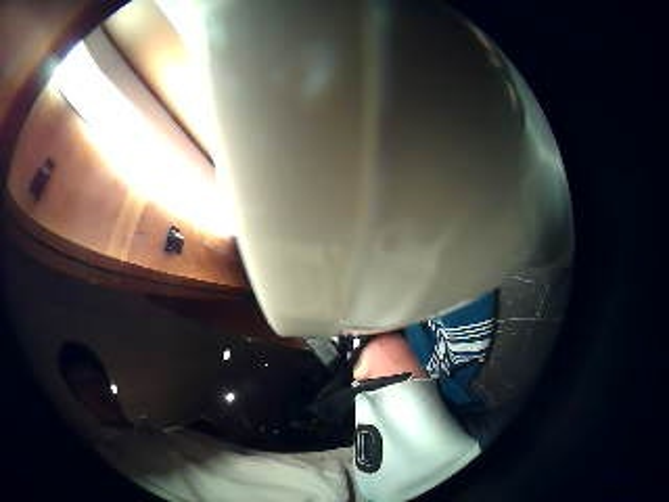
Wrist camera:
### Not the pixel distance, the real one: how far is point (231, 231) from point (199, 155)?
Looks like 0.271 metres.

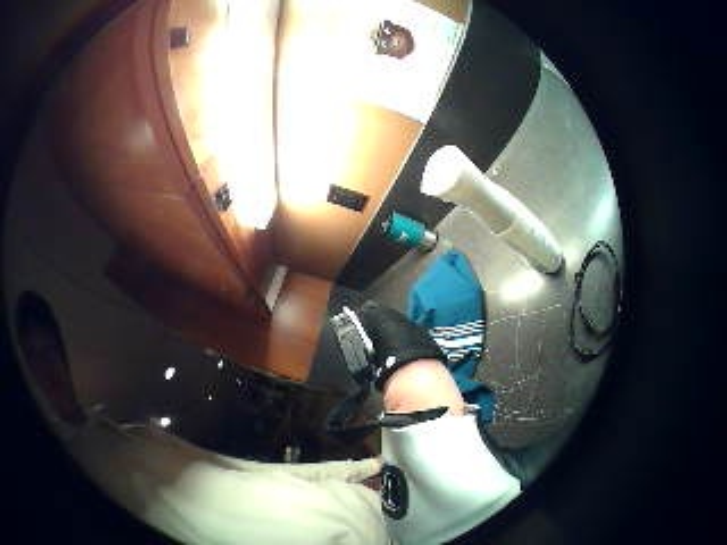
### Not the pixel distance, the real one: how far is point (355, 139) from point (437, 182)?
Looks like 0.350 metres.

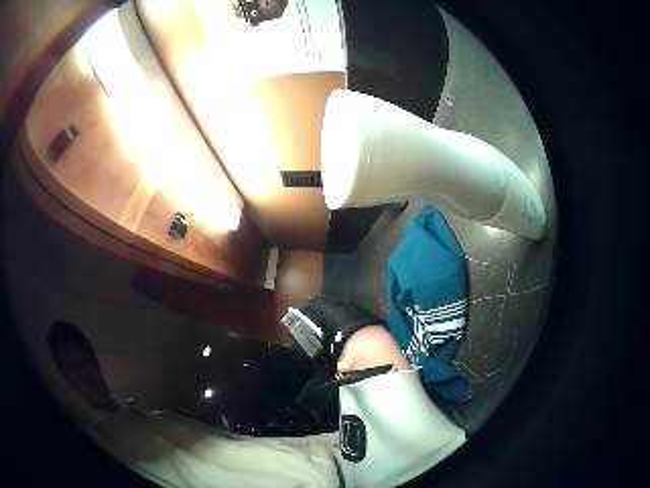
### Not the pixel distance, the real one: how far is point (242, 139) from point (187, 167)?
Looks like 0.167 metres.

